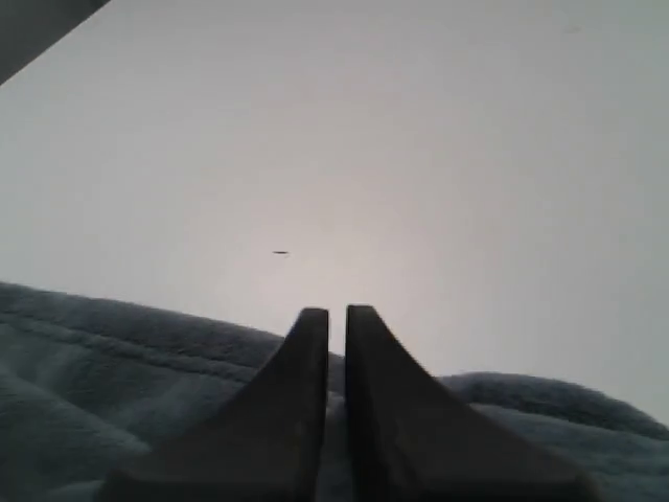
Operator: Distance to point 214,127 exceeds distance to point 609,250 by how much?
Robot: 9.5 cm
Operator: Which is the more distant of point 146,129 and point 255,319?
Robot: Point 146,129
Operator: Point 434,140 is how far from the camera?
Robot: 27.4 cm
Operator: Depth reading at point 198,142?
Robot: 30.7 cm
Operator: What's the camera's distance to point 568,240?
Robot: 22.4 cm
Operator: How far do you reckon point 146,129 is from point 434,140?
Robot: 17.8 cm
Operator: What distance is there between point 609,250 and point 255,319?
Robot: 15.3 cm
